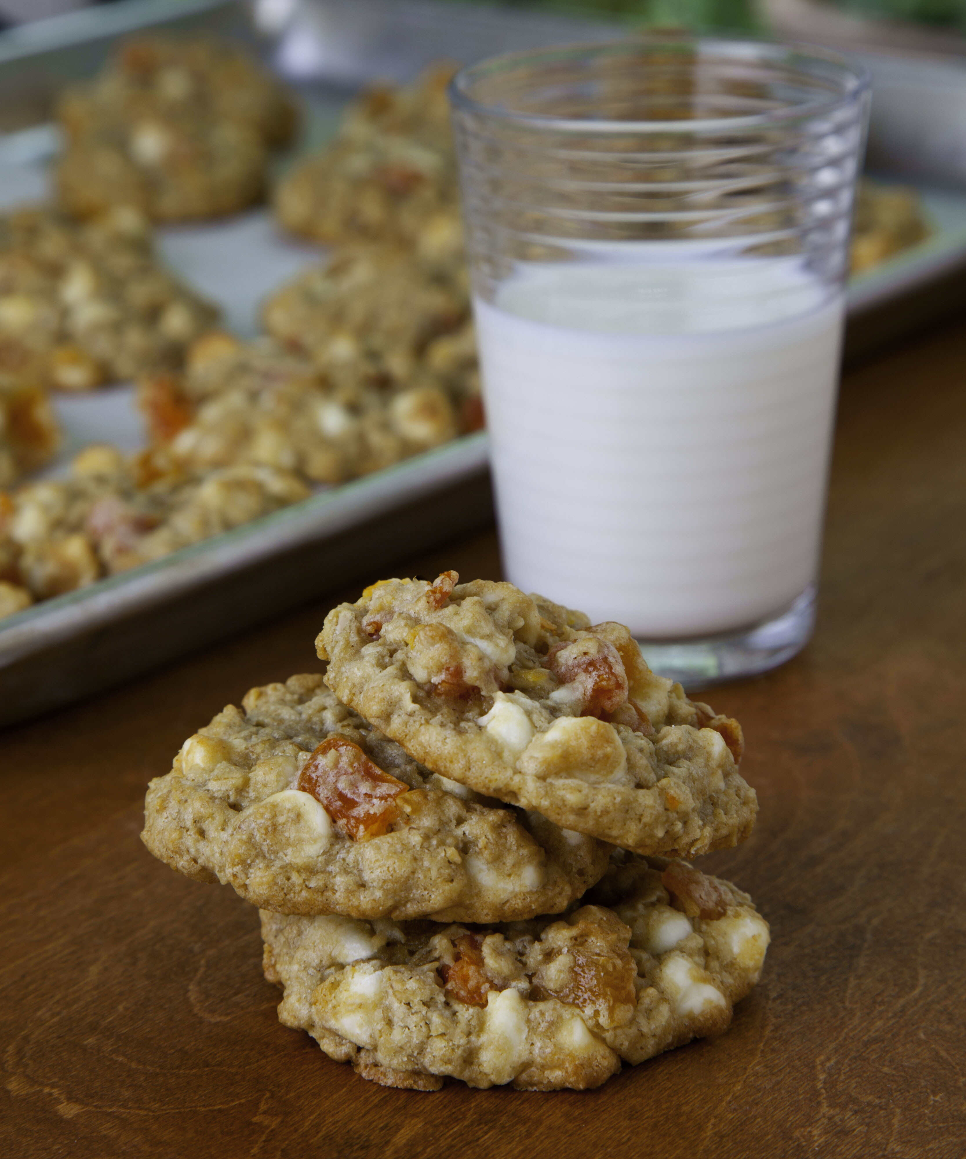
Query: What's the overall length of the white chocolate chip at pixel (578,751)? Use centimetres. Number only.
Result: 1.4
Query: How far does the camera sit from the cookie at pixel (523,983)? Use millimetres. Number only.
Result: 316
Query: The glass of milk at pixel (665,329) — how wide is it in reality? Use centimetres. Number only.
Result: 6.6
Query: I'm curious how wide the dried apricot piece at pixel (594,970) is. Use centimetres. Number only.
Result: 1.4
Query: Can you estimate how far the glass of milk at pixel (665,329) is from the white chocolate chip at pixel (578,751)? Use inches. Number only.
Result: 4.5
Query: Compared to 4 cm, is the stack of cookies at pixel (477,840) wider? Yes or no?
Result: Yes
